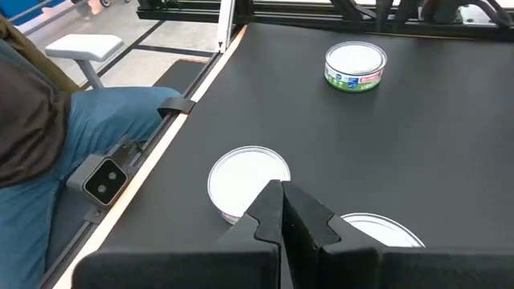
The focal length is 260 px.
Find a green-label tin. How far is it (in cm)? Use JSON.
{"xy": [356, 59], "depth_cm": 37.7}
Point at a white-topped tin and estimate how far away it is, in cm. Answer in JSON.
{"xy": [250, 165], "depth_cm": 28.0}
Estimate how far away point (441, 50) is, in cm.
42.3
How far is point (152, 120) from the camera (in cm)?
72.4
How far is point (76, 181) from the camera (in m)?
0.27
